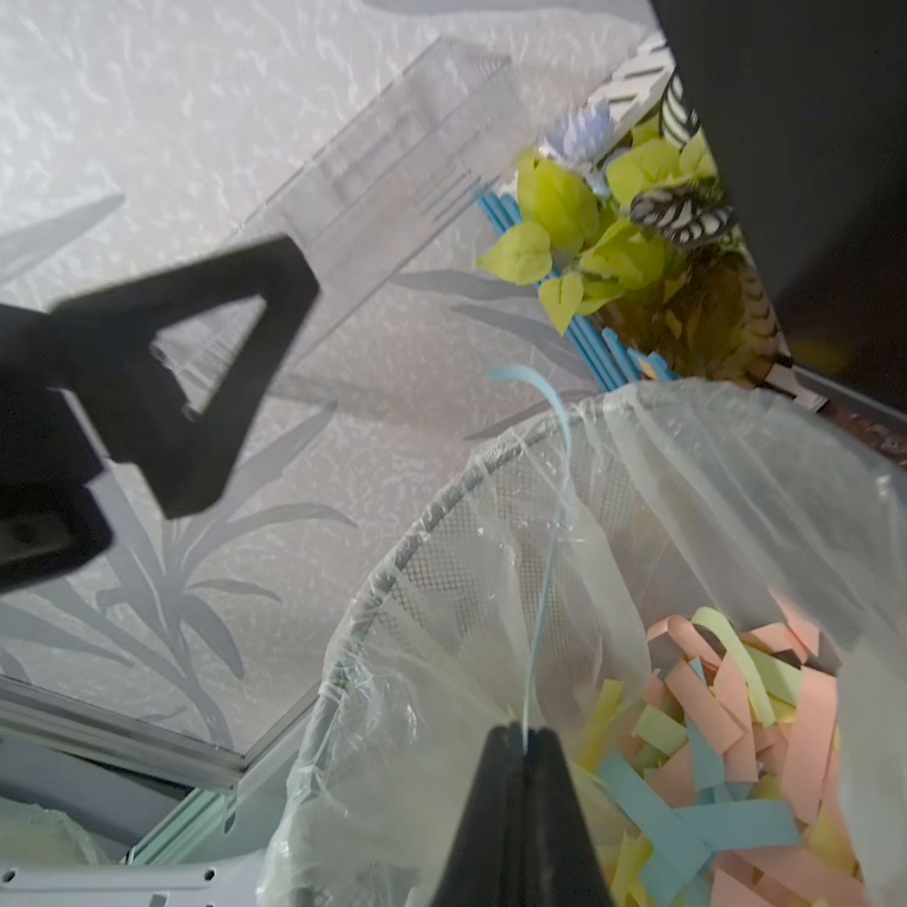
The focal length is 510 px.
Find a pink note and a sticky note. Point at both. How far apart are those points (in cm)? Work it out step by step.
Pink note: at (809, 744), depth ≈ 24.6 cm
Sticky note: at (754, 823), depth ≈ 25.6 cm
Difference across the image ≈ 4.8 cm
Depth difference = 25.6 - 24.6 = 1.0 cm
Total distance = sqrt(difference across the image^2 + depth difference^2) = sqrt(4.8^2 + 1.0^2) = 4.9 cm
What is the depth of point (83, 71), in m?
0.360
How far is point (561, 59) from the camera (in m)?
0.459
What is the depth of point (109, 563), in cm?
51.3
